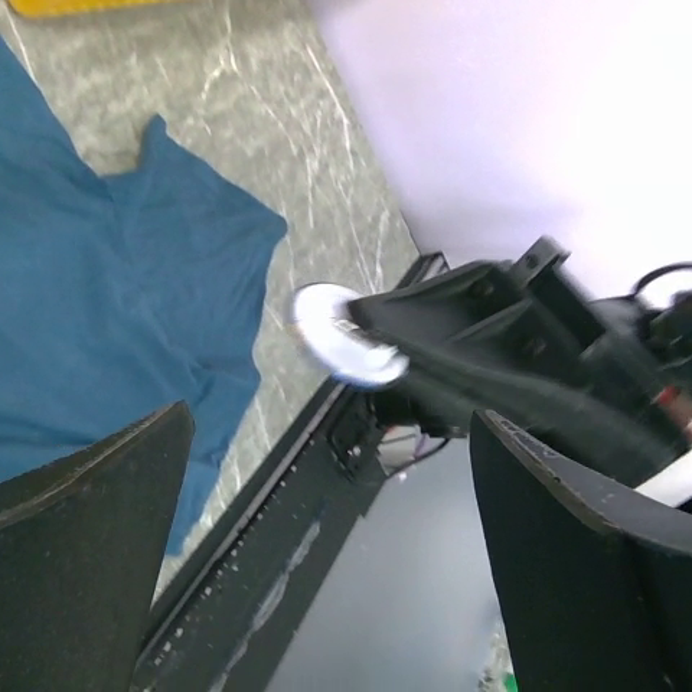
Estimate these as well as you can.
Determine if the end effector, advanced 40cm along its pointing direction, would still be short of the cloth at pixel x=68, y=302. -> No.
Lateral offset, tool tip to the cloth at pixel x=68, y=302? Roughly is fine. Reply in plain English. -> 20cm to the left to line up with the cloth at pixel x=68, y=302.
